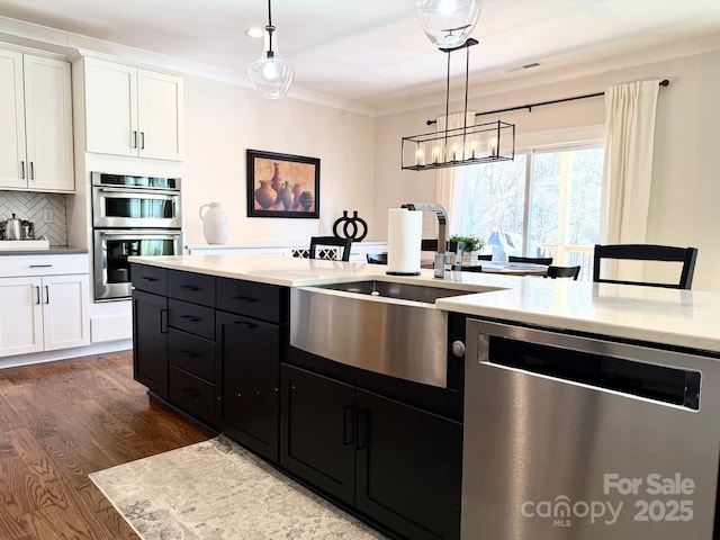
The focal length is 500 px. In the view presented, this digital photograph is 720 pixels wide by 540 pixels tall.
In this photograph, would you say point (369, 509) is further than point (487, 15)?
No

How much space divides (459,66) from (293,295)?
388 centimetres

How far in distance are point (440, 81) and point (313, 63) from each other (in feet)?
4.85

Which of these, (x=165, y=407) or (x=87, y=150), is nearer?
(x=165, y=407)

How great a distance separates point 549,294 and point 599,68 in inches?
159

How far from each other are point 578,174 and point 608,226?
0.69m

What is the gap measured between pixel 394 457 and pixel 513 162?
452cm

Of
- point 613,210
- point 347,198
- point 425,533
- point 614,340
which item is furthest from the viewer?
point 347,198

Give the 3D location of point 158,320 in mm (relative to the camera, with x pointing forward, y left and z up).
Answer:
(2906, 1177, -292)

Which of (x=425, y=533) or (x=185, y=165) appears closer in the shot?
(x=425, y=533)

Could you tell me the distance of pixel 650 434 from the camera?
3.45 ft

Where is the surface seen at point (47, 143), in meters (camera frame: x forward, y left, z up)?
(4.06, 2.54, 1.03)

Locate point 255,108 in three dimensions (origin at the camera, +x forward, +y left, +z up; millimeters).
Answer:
(5531, 1154, 1790)

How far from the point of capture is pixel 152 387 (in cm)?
303

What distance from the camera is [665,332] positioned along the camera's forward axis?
3.39ft

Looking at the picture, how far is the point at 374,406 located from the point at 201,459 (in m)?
1.11

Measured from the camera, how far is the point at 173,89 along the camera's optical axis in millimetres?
4477

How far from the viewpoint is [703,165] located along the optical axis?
413 cm

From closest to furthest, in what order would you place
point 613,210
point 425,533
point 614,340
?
point 614,340
point 425,533
point 613,210

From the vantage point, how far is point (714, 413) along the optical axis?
0.97 meters

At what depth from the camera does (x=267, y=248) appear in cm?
502

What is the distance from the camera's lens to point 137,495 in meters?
2.01

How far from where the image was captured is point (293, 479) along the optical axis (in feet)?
7.00
